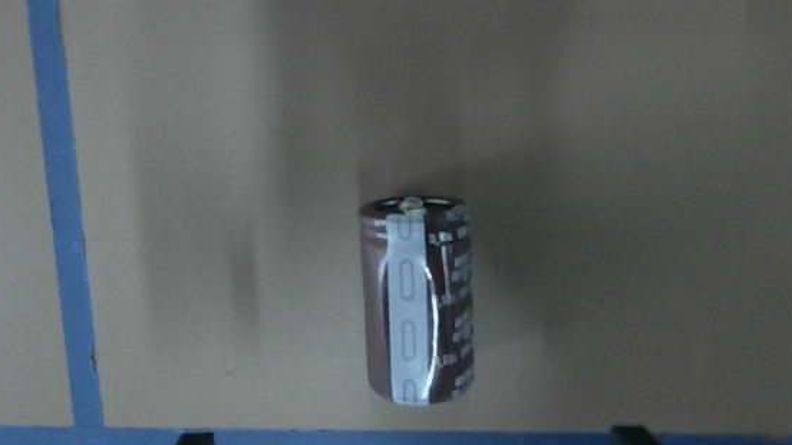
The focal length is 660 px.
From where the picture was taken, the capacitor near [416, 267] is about 17 centimetres away.
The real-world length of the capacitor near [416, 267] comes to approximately 6 centimetres.
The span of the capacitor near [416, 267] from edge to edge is 3 centimetres.
